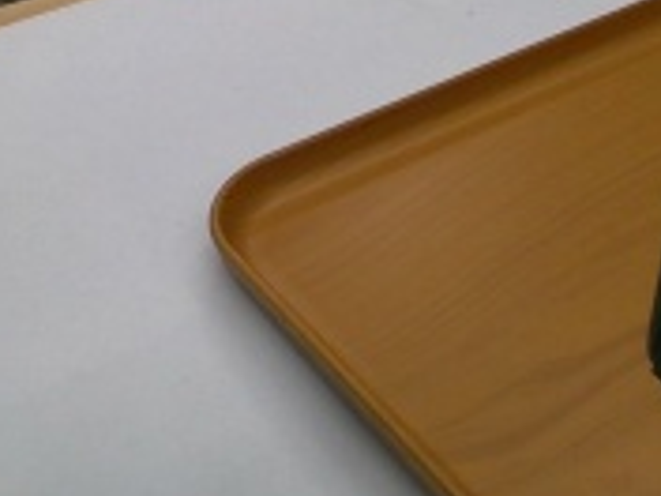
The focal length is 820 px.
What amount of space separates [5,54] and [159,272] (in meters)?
0.196

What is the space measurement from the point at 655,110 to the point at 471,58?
0.074m

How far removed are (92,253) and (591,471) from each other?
14.6cm

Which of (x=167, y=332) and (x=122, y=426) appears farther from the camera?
(x=167, y=332)

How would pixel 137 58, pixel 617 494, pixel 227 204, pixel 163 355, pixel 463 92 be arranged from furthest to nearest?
pixel 137 58 → pixel 463 92 → pixel 227 204 → pixel 163 355 → pixel 617 494

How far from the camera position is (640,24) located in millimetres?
316

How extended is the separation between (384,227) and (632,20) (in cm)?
14.6

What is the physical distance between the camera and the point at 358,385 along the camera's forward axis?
181 mm

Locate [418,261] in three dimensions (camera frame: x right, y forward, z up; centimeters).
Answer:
(2.3, 22.5, -0.3)

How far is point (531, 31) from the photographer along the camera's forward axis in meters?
0.335

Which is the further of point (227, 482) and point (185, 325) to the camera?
point (185, 325)

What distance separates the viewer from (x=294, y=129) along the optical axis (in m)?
0.289

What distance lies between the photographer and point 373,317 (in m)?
0.209

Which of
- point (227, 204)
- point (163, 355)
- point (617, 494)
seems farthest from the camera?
point (227, 204)

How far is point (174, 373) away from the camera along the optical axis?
0.201m

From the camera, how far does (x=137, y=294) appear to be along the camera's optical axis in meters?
0.224

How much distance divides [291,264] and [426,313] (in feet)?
0.132

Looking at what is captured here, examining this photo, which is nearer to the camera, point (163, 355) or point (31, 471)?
point (31, 471)

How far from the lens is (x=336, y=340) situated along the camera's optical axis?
20.3 cm

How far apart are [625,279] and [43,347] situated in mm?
149

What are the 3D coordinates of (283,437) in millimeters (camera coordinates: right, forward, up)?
(-11, 184, -41)

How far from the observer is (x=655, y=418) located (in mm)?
181

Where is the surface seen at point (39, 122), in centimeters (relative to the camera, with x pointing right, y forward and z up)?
(-11.6, 30.9, 5.0)
